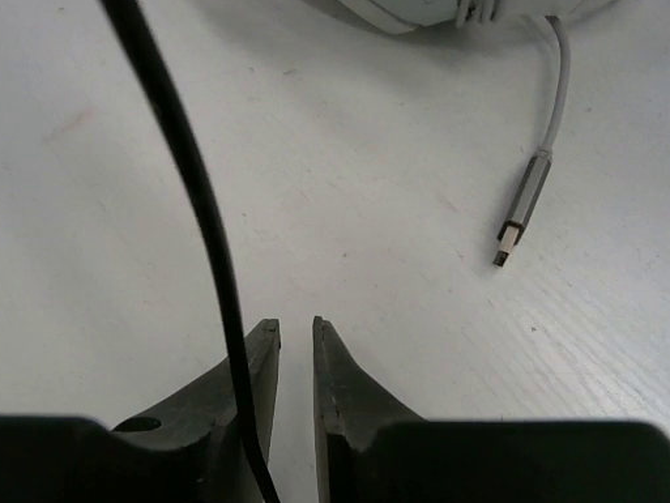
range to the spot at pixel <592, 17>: 26.4 centimeters
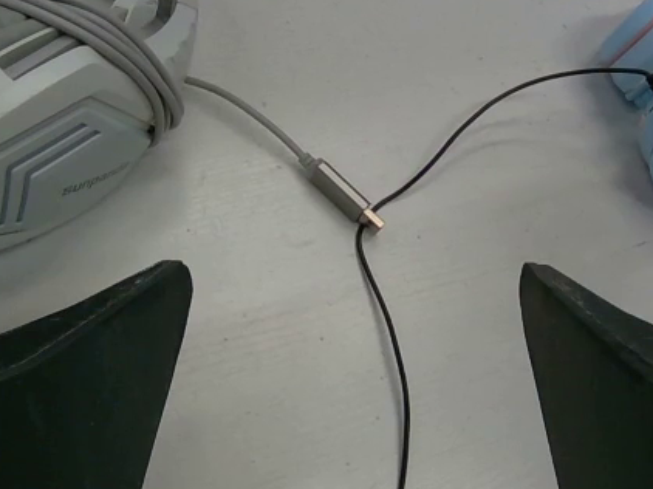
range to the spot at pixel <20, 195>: 22.2 centimeters
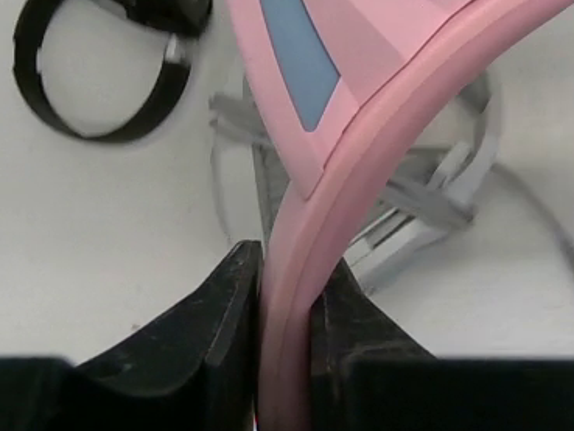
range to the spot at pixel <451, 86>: 9.8 centimeters
